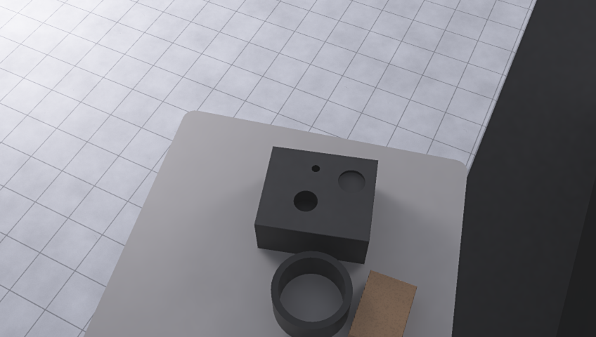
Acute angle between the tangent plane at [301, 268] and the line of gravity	0 deg
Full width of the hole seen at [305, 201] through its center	29 mm
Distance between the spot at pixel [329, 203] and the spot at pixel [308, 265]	78 mm
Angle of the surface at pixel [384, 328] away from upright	90 deg
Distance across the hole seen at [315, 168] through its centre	11 mm
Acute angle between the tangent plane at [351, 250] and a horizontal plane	90 deg
